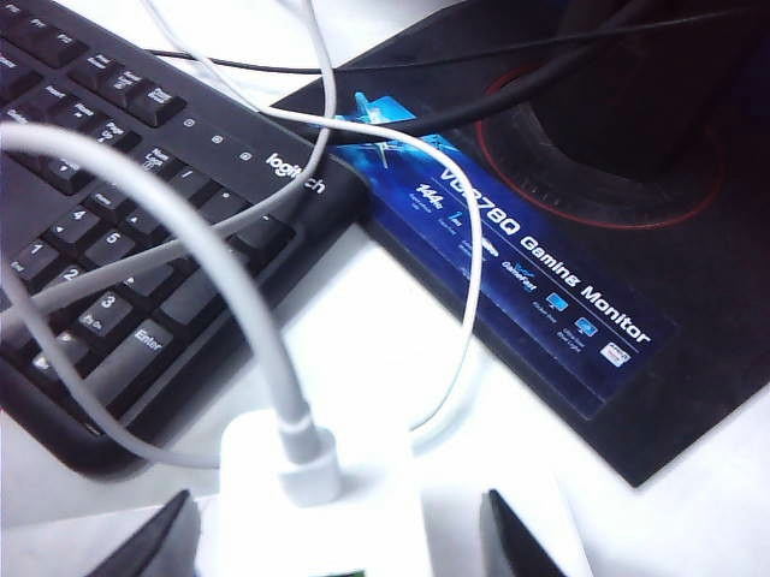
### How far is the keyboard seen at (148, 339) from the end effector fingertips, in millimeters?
112

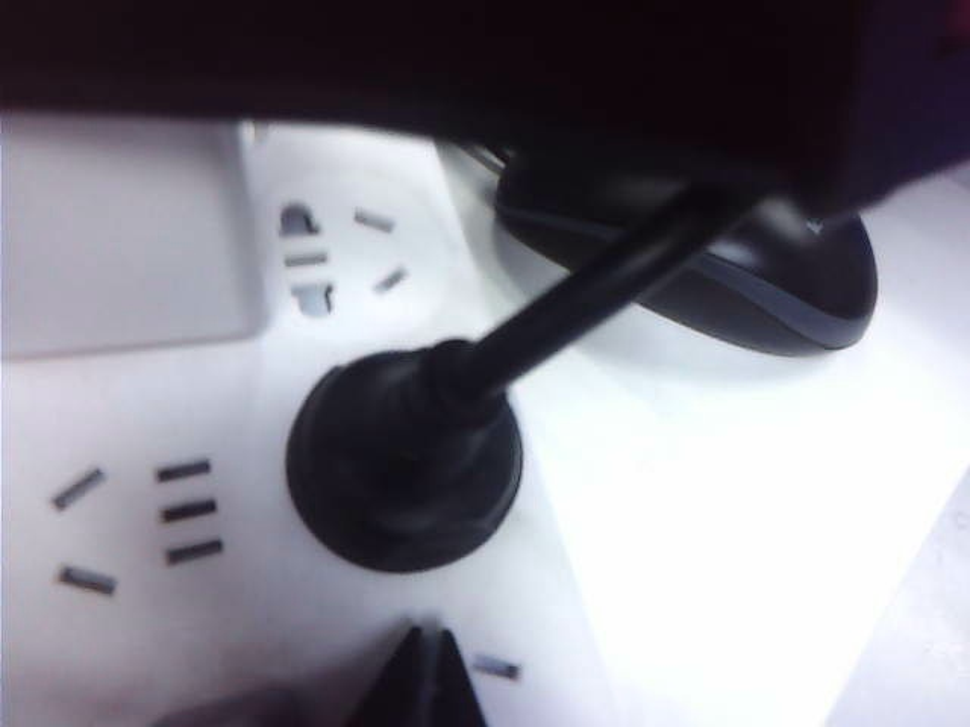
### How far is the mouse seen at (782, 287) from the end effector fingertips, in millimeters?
116

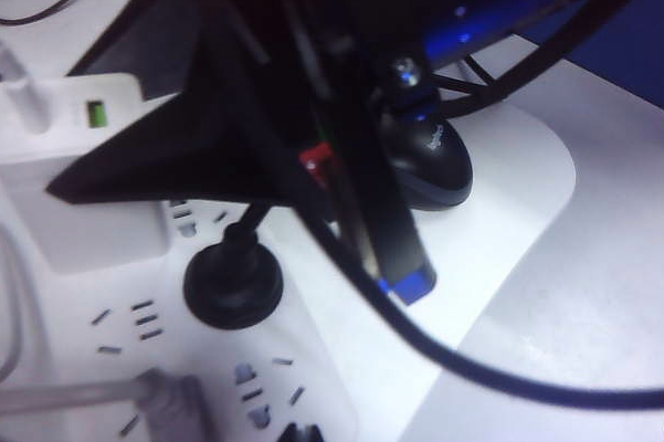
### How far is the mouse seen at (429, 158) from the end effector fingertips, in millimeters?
180

